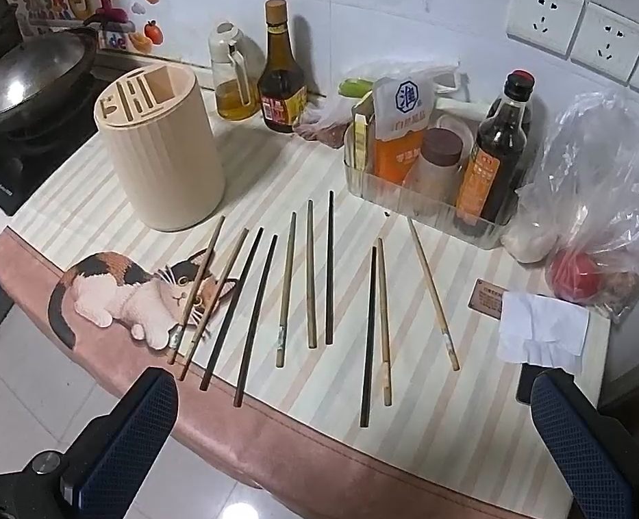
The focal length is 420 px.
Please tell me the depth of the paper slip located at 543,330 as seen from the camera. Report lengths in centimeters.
~50.0 centimeters
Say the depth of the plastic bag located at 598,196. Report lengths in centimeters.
~46.0 centimeters
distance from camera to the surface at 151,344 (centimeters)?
~52.4 centimeters
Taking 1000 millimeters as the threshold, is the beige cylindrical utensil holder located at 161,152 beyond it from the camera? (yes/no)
No
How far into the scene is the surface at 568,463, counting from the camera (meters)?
~0.086 meters
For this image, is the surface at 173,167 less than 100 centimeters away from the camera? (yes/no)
Yes
